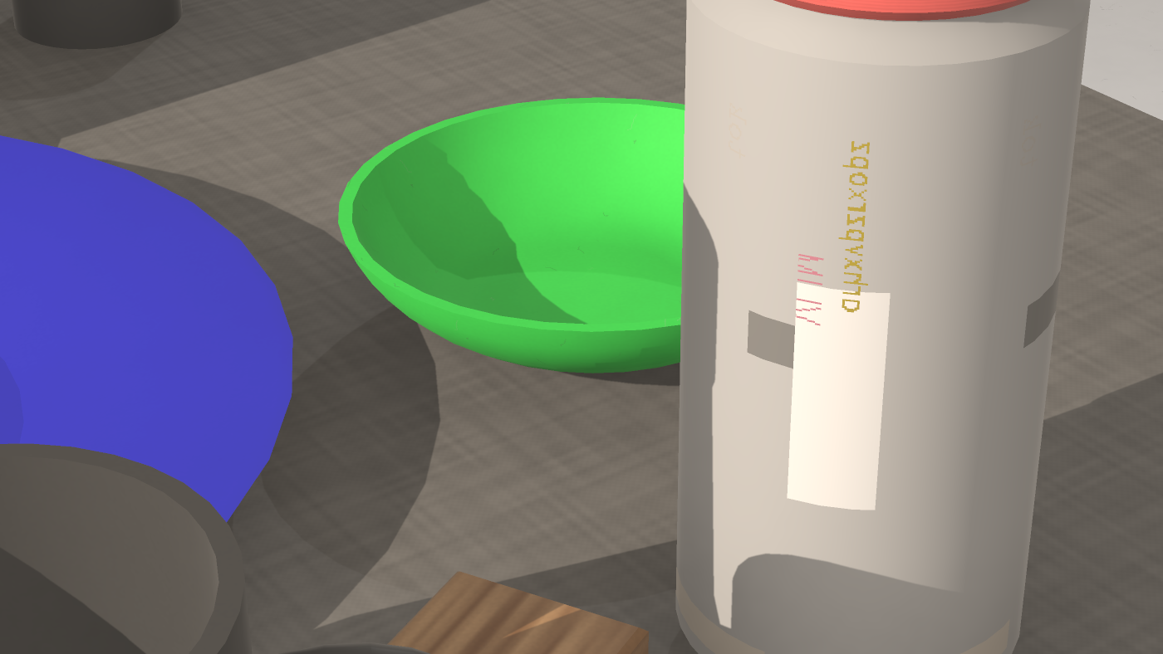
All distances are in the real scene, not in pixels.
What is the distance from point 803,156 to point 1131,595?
0.435 feet

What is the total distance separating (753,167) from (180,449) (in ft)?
0.491

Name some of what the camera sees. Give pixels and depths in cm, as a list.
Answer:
- bowl (532, 231): 53.7 cm

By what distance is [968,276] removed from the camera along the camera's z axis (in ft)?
1.125

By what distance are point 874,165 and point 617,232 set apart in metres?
0.209

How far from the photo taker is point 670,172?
1.784 ft

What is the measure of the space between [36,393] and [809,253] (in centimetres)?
19.9

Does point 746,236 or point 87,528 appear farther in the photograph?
point 746,236

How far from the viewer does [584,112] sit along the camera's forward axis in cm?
54.8

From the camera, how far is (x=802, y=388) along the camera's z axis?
1.161 feet

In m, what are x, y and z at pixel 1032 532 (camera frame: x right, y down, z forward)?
(0.086, 0.039, 0.438)

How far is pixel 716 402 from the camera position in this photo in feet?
1.206

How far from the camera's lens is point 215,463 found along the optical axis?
16.98 inches

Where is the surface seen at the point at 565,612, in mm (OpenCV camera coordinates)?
(-3, 45, 364)

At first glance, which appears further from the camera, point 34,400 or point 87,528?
point 34,400

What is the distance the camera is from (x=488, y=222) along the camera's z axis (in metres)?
0.536

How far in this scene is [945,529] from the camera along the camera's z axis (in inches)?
14.41

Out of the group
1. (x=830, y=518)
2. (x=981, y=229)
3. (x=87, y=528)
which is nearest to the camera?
(x=87, y=528)
